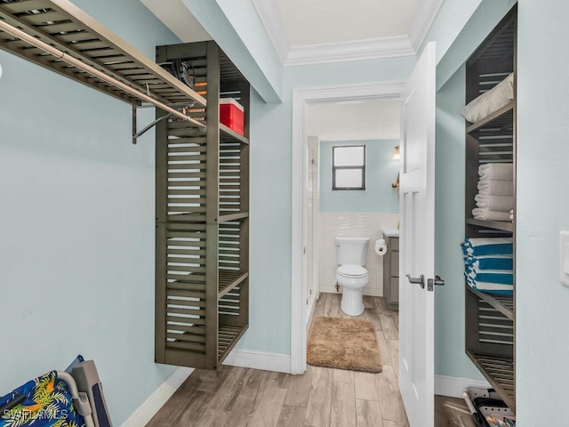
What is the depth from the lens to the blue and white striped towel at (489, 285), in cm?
166.3
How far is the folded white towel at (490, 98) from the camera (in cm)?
160.1
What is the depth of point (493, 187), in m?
1.644
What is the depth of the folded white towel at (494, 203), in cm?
164.6
